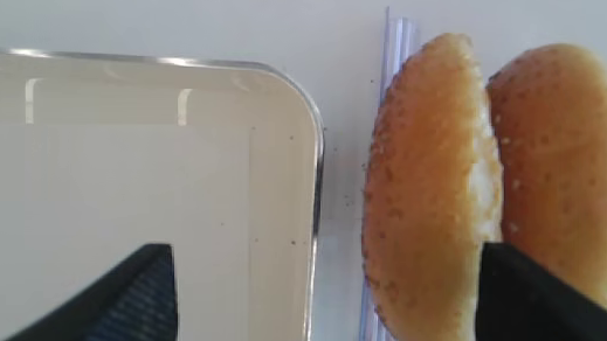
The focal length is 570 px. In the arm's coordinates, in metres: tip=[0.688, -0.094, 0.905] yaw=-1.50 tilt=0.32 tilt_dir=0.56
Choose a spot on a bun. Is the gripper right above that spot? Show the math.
Bun: pixel (434, 188)
Spot straight below the gripper: (366, 198)
Error right in the picture ≈ 0.023 m
Error up in the picture ≈ 0.019 m
Picture right, in the arm's axes = (cos(yaw), sin(yaw)) = (cos(-1.50), sin(-1.50)) = (0.071, -0.997)
Picture up, in the arm's axes = (-sin(yaw), cos(yaw)) = (0.997, 0.071)
Move = error right × picture right + error up × picture up = 0.023 × (0.071, -0.997) + 0.019 × (0.997, 0.071) = (0.021, -0.022) m
Goal = tip + move = (0.688, -0.094) + (0.021, -0.022) = (0.709, -0.116) m
Distance to move = √(0.021² + (-0.022)²) = 0.030 m
Lined up (within 0.02 m)? 0.030 ≥ 0.02, so no
